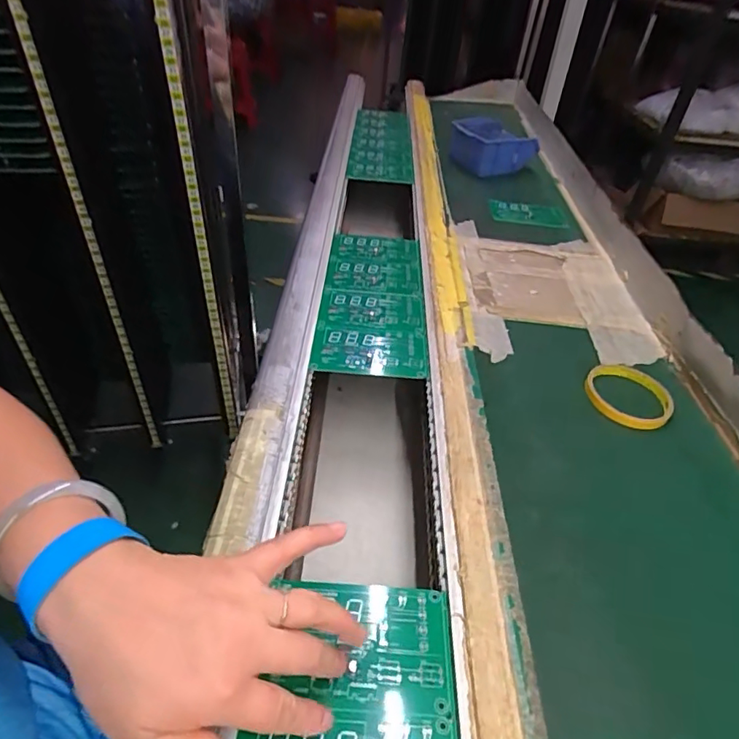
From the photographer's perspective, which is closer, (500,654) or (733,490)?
(500,654)

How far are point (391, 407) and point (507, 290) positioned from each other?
219 millimetres

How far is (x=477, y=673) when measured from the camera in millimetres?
314

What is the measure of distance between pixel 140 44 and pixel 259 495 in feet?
2.835

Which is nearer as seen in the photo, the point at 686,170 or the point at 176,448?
the point at 176,448

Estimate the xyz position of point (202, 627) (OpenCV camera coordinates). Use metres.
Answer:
(-0.081, 0.125, 0.250)

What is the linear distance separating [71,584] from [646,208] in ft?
8.670

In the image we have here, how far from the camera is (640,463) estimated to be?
46.0cm

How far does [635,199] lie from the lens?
233.2 cm

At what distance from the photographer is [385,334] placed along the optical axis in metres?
0.587

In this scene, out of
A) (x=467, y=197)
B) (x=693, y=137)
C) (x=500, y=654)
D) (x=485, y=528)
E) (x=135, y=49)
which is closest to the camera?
(x=500, y=654)

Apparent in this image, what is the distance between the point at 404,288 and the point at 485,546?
38.5 cm

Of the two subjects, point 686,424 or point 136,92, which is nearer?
point 686,424

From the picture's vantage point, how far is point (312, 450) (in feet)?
1.824

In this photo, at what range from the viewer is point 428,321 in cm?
61.2

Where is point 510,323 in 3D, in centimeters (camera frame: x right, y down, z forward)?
(16.9, -5.4, 61.8)

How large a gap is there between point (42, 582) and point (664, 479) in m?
0.458

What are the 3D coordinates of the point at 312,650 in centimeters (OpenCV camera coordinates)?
(-3.1, 15.2, 27.9)

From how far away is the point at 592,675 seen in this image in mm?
329

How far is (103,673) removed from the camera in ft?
0.764

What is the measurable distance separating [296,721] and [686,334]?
0.527m

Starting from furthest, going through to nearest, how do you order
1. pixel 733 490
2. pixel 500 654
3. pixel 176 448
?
pixel 176 448
pixel 733 490
pixel 500 654

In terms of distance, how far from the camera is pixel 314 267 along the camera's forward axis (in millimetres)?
690
